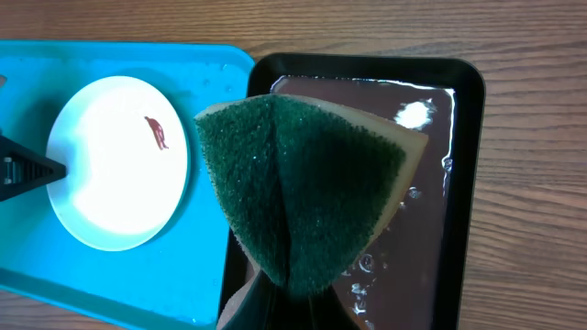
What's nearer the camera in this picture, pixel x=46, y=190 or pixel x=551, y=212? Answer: pixel x=551, y=212
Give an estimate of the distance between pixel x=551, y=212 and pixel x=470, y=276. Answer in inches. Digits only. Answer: 3.2
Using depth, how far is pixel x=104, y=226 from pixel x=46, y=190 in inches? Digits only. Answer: 4.2
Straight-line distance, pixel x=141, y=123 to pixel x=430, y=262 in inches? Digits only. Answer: 12.8
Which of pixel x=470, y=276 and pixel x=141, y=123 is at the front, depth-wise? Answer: pixel x=470, y=276
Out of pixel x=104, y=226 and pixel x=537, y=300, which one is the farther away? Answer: pixel x=104, y=226
